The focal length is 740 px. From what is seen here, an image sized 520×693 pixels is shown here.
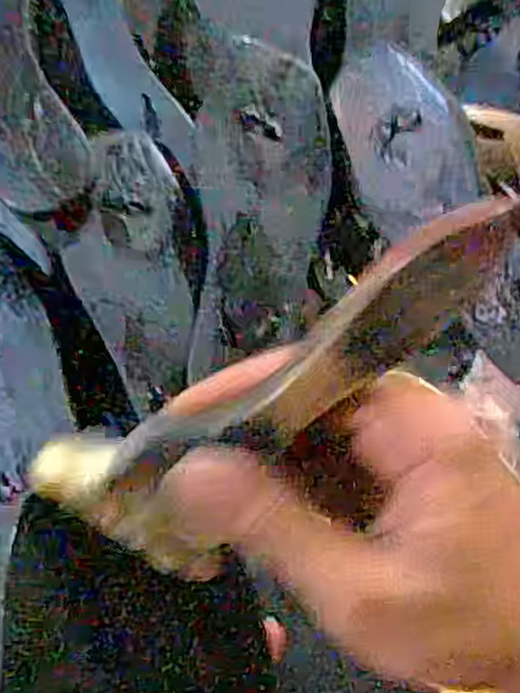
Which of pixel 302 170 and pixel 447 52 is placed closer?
pixel 302 170

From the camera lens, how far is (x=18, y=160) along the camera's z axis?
575mm

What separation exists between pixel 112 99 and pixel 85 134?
36 mm

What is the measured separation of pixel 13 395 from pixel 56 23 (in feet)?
0.91

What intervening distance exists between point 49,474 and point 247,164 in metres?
0.37

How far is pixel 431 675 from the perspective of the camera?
192 mm

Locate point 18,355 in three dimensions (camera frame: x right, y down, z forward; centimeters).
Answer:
(-16.3, 1.0, 54.0)

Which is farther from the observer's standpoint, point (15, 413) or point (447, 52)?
point (447, 52)

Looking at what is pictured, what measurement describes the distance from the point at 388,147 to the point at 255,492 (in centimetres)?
39.9

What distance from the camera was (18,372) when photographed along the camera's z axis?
53.7 centimetres

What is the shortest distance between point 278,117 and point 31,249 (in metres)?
0.20

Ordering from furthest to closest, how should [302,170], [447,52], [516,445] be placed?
[447,52]
[302,170]
[516,445]

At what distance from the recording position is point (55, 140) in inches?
22.59

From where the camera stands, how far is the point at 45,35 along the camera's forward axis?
0.60 meters

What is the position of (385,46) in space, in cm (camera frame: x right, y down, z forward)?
(9.1, -20.6, 54.4)

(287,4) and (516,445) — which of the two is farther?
(287,4)

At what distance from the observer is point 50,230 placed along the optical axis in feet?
1.85

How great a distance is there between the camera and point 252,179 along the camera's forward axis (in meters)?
0.55

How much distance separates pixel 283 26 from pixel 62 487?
46.2cm

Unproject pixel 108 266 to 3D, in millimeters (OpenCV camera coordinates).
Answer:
(-101, -52, 546)

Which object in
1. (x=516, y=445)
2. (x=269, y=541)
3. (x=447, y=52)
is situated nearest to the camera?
(x=269, y=541)

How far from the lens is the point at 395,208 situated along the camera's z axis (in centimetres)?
54.9

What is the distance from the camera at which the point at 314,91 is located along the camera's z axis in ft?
1.87
